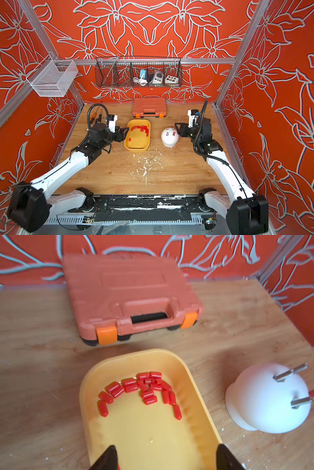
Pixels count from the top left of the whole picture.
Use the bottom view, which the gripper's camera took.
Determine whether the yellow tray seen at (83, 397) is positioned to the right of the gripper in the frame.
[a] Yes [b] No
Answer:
[b] No
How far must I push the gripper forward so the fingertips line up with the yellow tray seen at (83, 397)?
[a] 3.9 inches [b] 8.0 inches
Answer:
[a] 3.9 inches
